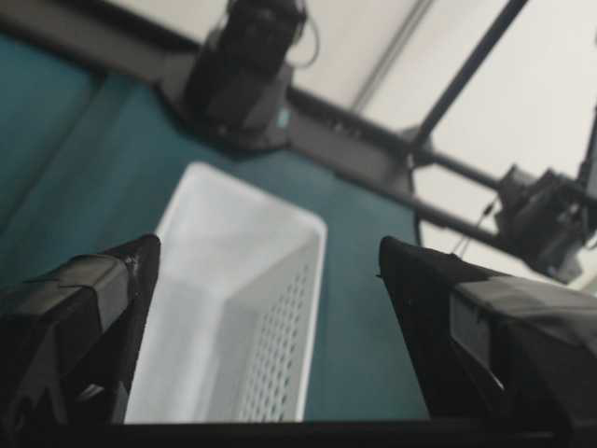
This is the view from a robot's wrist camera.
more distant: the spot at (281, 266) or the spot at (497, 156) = spot at (497, 156)
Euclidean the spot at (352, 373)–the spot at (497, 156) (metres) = 0.960
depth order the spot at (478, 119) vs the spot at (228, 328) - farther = spot at (478, 119)
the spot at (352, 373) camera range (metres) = 0.569
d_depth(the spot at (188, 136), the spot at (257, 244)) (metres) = 0.155
